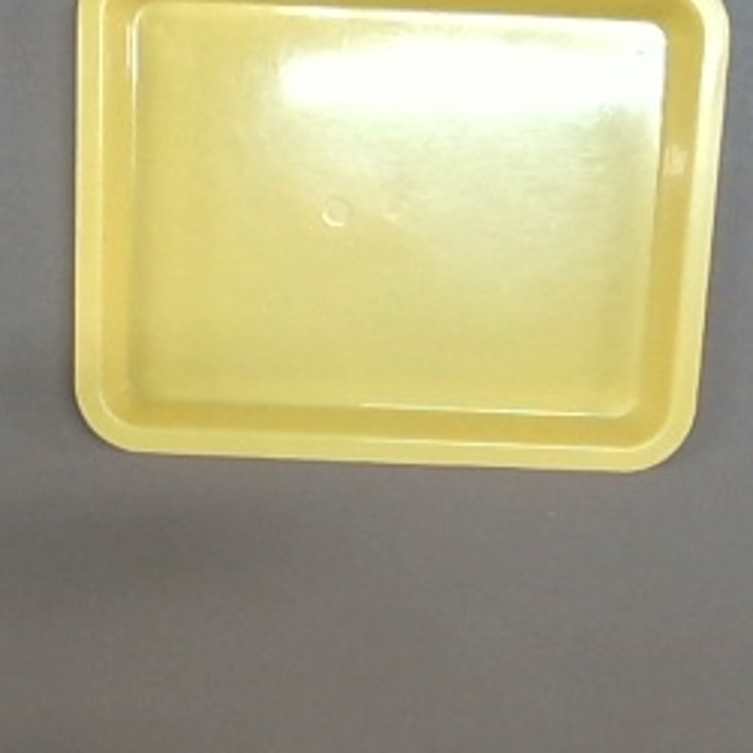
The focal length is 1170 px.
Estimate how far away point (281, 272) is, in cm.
64.3
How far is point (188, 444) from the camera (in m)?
0.631
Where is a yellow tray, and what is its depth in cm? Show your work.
Location: (399, 194)
Edge pixels: (81, 194), (713, 221)
Span in the image = sqrt((713 - 81)^2 + (221 - 194)^2) = 633 px
True span ≈ 33.2 cm
Distance from the camera = focal length * true span / span in the image = 1170 * 33.2 / 633 = 61.4 cm
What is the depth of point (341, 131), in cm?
63.0
